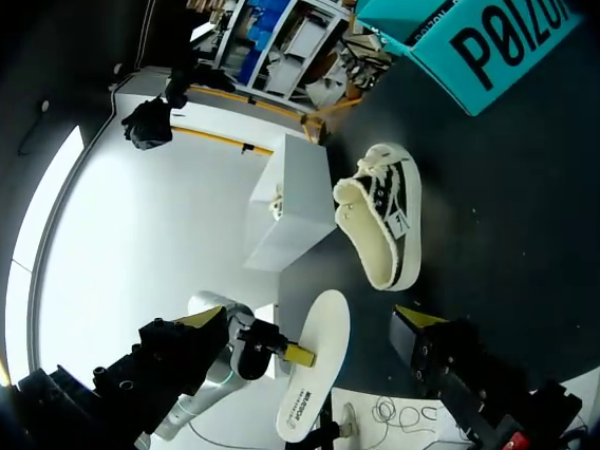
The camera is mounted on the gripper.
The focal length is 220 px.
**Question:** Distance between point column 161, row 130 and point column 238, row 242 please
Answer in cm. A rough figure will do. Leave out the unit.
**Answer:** 106

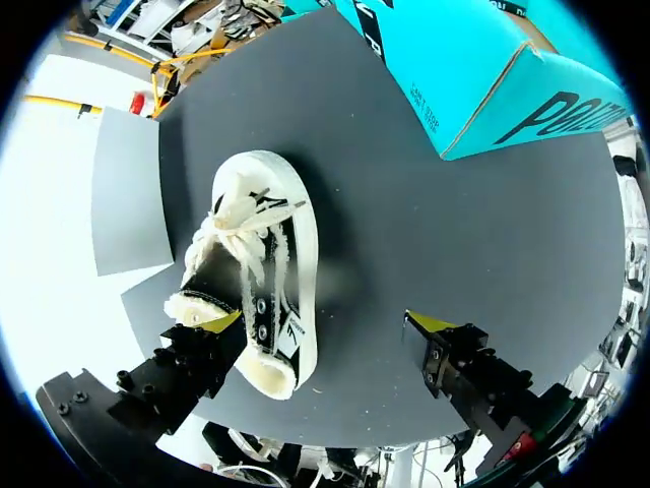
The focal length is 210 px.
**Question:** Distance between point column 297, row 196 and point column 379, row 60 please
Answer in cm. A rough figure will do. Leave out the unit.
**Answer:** 19

